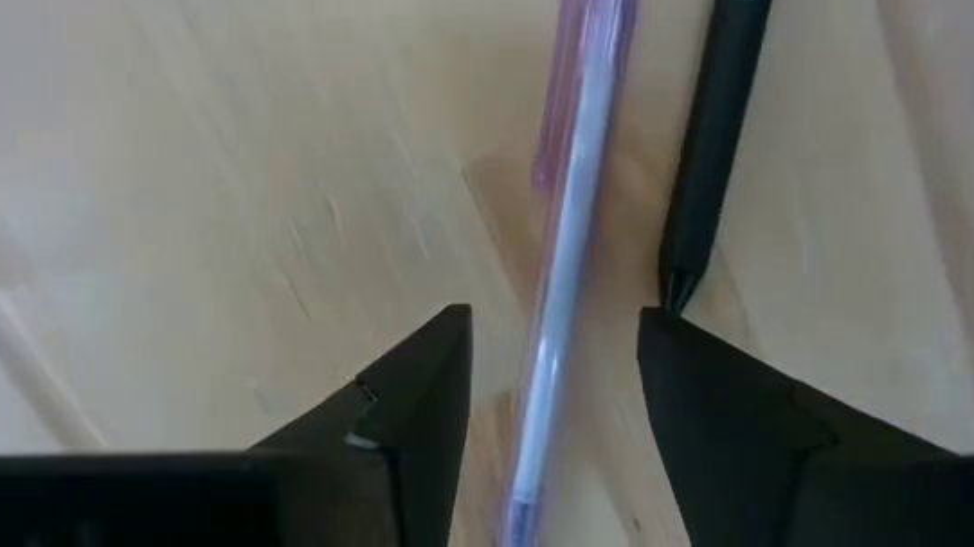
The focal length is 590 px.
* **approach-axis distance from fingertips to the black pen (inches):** 0.9
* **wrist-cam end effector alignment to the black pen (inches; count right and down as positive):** [+1.4, -1.6]
